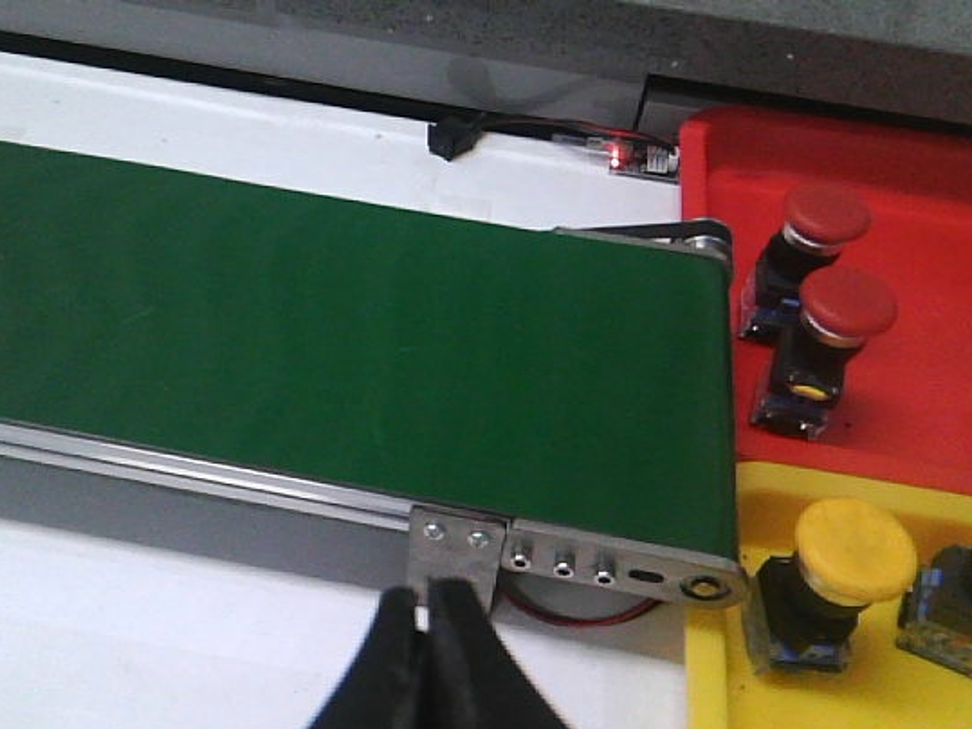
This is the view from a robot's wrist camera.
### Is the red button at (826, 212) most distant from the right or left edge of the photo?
Left.

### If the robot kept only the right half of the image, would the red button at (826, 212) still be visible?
Yes.

